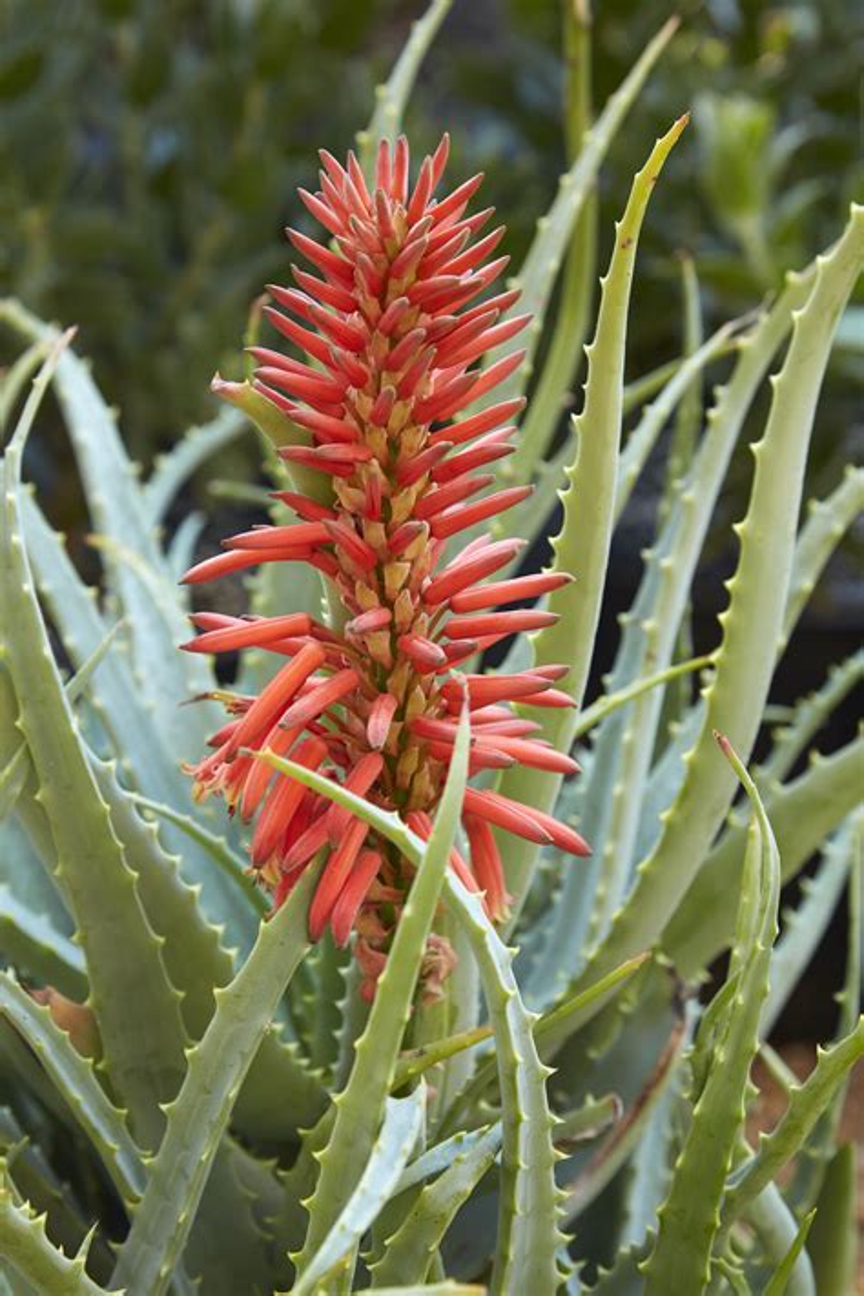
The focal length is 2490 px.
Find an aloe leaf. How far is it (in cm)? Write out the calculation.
Position in the image: (589, 507)
Edges: (518, 906), (682, 119)
Apparent size = √((682 − 518)² + (906 − 119)²) = 804 px
True size ≈ 26.0 cm
Depth = focal length × true size / apparent size = 2490 × 26.0 / 804 = 80.5 cm
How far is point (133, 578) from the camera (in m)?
1.05
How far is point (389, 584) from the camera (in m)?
0.71
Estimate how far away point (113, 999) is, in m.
0.81
